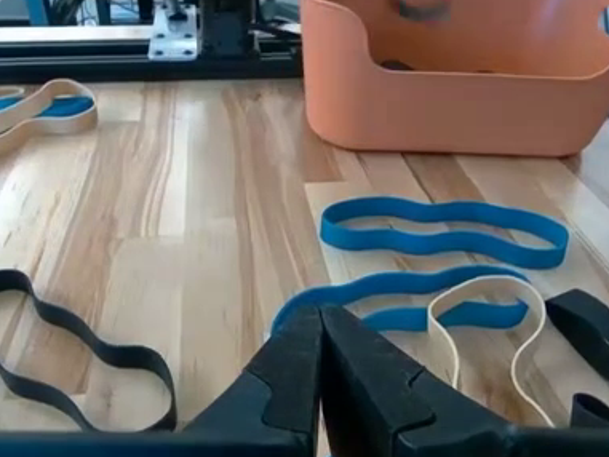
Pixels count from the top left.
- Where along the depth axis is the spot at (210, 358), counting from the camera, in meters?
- The spot at (210, 358) sits about 0.260 m away.
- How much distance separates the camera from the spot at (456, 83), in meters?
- It's 0.390 m away.
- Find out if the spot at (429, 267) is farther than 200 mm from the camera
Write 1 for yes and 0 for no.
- 1
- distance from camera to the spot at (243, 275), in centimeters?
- Around 31.1 cm.
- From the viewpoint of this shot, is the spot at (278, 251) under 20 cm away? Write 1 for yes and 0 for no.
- 0
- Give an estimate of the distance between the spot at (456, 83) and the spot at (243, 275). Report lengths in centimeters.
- Best guess: 21.6 cm.
